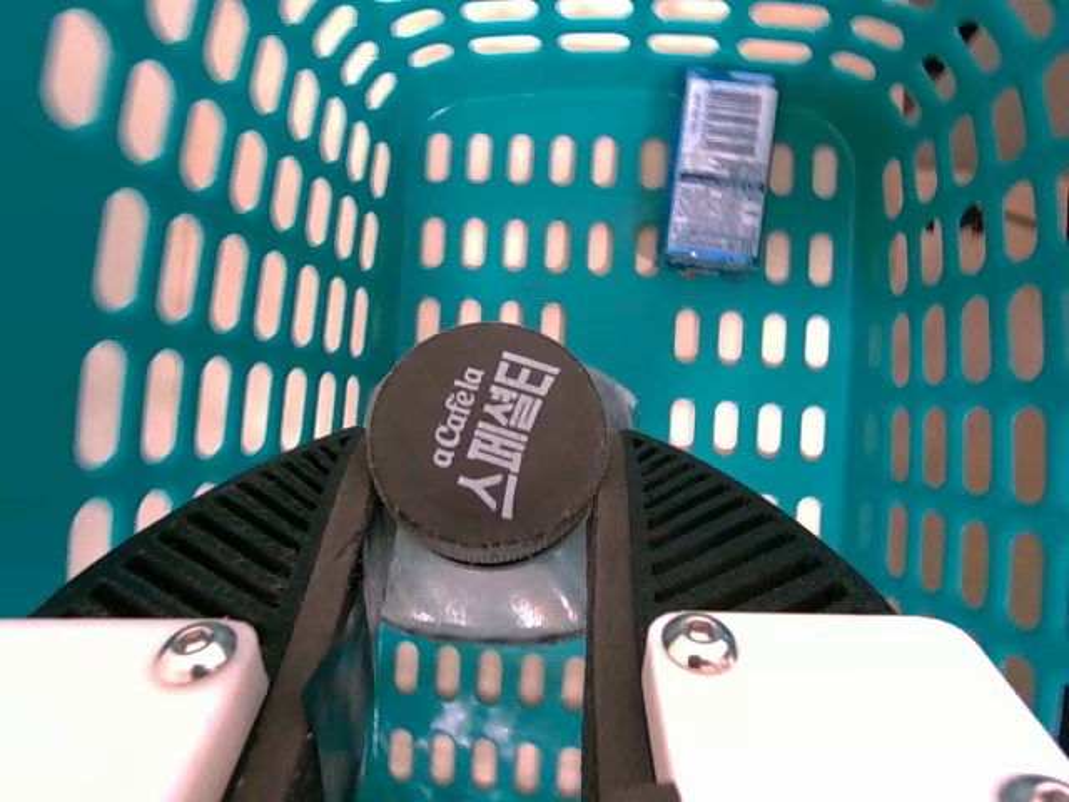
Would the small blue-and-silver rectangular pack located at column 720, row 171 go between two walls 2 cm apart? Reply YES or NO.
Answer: NO
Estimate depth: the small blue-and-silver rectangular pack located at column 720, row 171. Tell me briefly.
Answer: I'd say 24.9 cm.
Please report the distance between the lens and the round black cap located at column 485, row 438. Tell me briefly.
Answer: Roughly 10.6 cm from the viewpoint.
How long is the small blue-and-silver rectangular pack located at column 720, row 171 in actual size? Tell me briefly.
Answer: I'd say 7.7 cm.
